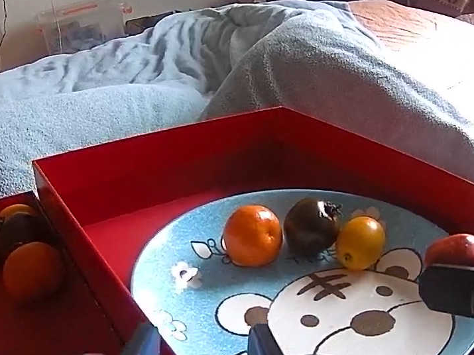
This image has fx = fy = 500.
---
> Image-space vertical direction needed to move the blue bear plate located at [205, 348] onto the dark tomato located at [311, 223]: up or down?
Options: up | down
up
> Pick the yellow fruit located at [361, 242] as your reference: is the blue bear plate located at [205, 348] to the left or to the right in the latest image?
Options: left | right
left
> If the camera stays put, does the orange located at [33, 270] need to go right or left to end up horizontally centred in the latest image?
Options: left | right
right
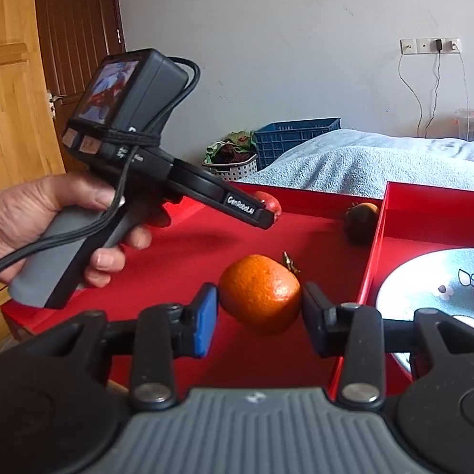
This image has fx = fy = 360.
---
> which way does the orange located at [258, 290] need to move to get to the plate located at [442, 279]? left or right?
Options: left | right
right
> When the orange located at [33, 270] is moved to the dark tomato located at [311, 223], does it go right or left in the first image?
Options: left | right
right
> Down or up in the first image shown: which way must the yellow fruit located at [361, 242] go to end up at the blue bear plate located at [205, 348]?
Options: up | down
down
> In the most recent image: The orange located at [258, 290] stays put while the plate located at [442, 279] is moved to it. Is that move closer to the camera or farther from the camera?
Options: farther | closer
closer
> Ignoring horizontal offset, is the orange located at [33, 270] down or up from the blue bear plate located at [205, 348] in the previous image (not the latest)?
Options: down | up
up
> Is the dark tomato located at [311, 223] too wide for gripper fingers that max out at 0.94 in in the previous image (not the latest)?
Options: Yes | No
Yes
